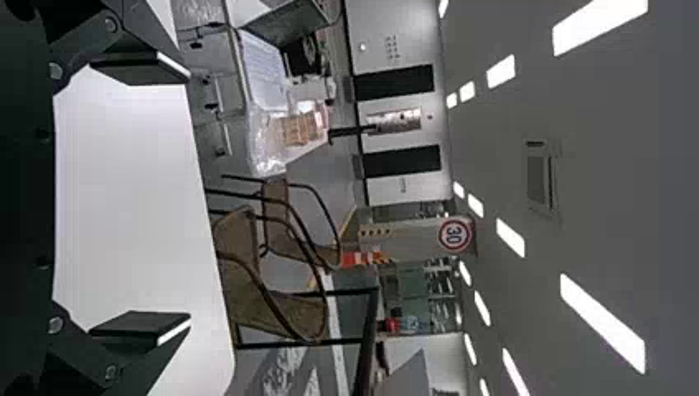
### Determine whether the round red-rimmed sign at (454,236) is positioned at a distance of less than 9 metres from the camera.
yes

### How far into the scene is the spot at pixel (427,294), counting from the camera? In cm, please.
1129.3

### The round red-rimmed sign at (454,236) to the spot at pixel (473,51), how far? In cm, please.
368.8

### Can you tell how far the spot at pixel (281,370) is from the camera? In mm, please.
2939

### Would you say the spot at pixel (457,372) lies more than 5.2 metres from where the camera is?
yes

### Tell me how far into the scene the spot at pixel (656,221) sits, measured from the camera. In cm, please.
227.2

